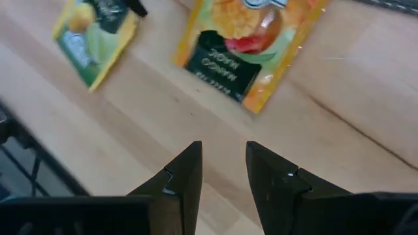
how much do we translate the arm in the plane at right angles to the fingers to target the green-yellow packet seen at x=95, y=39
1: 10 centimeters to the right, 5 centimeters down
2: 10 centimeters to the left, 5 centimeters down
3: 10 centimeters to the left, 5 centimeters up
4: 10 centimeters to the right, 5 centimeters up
3
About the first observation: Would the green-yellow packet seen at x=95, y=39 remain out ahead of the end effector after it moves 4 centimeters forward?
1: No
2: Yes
2
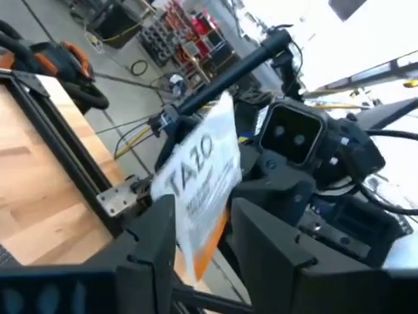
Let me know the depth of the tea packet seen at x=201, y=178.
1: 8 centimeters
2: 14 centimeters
2
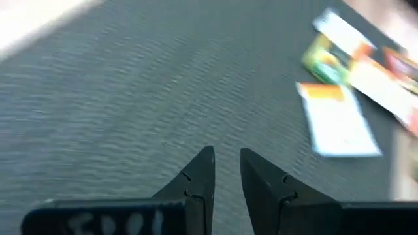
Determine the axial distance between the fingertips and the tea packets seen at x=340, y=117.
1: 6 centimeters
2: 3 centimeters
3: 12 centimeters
3
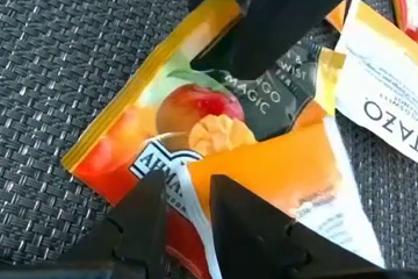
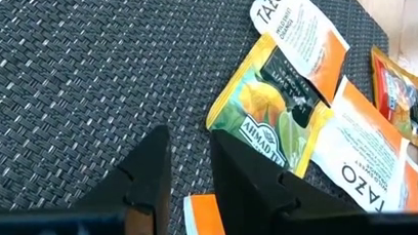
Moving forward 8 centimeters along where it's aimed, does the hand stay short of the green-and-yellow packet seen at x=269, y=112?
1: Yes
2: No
2
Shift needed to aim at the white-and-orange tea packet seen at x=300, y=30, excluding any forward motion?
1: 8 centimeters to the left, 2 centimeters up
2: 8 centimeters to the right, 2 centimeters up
2
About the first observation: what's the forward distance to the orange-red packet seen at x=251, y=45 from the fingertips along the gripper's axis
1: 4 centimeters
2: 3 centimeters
2
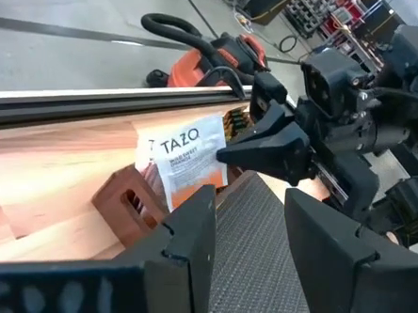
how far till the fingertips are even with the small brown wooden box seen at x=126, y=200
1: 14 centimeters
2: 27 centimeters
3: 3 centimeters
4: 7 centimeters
1
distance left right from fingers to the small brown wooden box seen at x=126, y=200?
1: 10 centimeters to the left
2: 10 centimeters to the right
1
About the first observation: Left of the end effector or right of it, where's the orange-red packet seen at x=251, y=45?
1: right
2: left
1
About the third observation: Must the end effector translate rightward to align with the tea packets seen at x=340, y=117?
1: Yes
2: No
1
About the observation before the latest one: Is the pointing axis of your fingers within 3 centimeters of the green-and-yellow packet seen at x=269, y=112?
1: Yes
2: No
2
